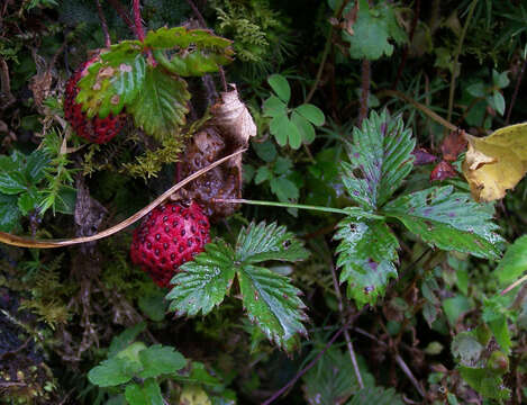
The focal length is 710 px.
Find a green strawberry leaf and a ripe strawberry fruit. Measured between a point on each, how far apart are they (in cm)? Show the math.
Green strawberry leaf: pixel (252, 281), depth ~ 12.4 cm
Ripe strawberry fruit: pixel (80, 117), depth ~ 12.1 cm
Gap across the image ~ 4.1 cm
Depth gap = 12.4 - 12.1 = 0.3 cm
Total distance = sqrt(gap across the image**2 + depth gap**2) = sqrt(4.1**2 + 0.3**2) = 4.1 cm
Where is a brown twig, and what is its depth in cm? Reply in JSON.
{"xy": [345, 331], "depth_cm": 15.3}
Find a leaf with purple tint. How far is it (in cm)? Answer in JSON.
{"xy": [447, 221], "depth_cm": 12.5}
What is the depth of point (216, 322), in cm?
14.8
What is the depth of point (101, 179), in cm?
13.6
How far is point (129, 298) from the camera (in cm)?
14.3
